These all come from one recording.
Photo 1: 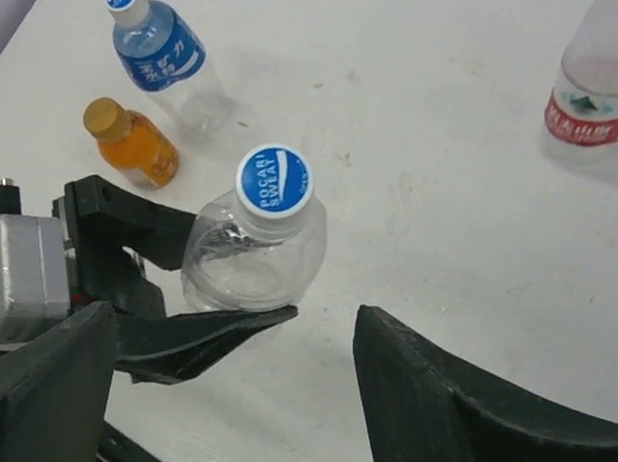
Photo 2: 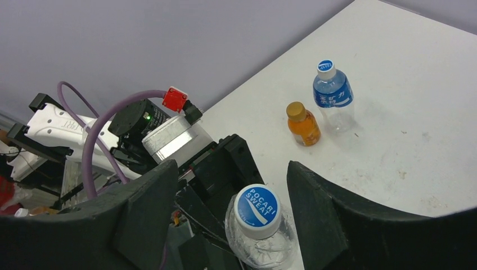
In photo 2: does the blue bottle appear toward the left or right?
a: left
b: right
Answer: b
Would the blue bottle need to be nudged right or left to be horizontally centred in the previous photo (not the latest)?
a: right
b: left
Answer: a
